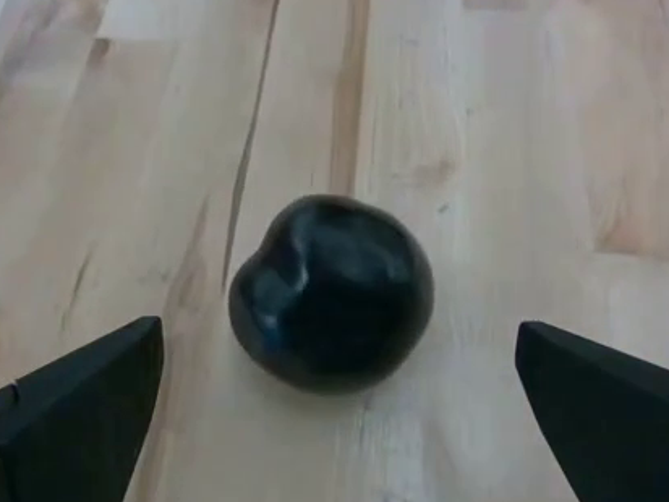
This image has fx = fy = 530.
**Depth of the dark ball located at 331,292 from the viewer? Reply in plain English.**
Measured from the camera, the dark ball located at 331,292 is 0.130 m away.

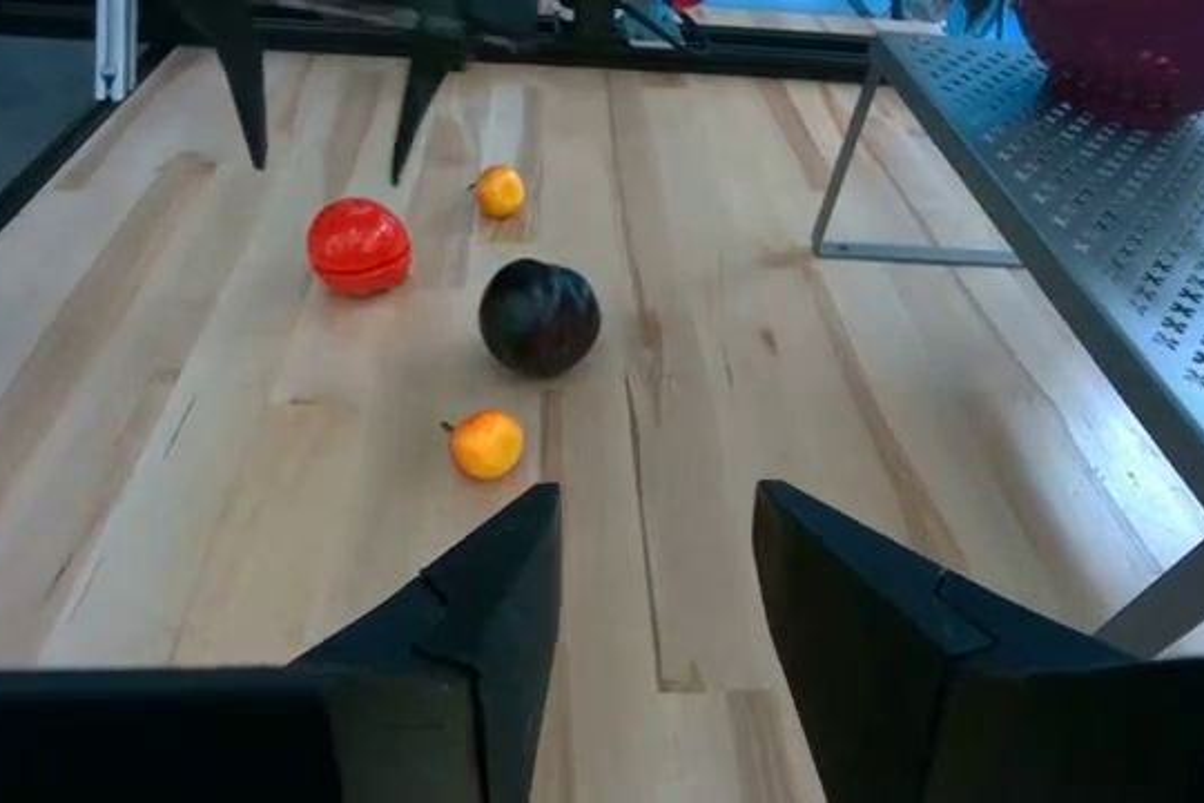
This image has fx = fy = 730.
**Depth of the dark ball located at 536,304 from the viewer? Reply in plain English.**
Measured from the camera, the dark ball located at 536,304 is 0.341 m away.

